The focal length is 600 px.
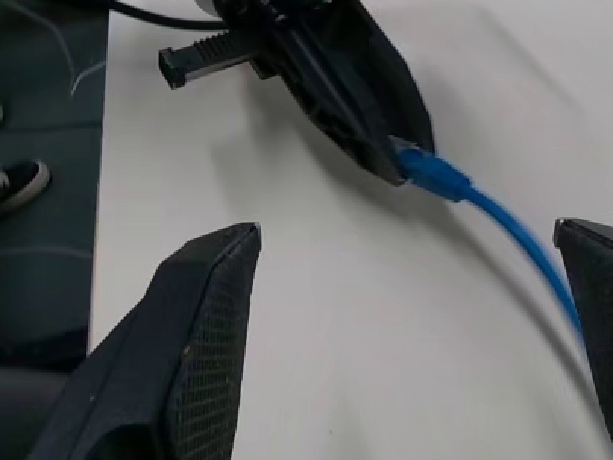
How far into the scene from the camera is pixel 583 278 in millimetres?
92

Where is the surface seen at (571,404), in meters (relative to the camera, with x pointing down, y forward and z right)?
(0.055, 0.185, 0.083)

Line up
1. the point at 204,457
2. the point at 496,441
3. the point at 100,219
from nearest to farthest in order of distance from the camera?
the point at 204,457, the point at 496,441, the point at 100,219

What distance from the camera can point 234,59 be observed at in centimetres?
22.8

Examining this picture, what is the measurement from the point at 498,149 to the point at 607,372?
175 mm

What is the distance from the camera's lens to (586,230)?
3.61 inches

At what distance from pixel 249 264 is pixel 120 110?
220 mm

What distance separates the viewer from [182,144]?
27.2 centimetres

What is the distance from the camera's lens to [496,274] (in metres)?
0.213

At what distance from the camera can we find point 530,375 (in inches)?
7.54

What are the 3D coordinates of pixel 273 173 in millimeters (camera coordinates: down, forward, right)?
(-24, 254, -13)

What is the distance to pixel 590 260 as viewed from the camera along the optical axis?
89 millimetres

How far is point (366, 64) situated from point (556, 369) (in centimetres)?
12.9

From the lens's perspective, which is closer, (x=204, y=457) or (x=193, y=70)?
(x=204, y=457)

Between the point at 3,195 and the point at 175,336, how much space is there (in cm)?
116.3

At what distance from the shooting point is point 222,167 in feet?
0.854

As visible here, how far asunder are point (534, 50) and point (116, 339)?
27.6cm

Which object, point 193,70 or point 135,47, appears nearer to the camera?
point 193,70

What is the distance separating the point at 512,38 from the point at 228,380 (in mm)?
269

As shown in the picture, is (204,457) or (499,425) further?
(499,425)

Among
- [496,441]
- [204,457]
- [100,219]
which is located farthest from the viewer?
[100,219]

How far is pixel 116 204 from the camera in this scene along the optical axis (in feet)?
0.848

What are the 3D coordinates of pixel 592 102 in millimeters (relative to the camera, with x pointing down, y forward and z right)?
(-58, 260, 130)
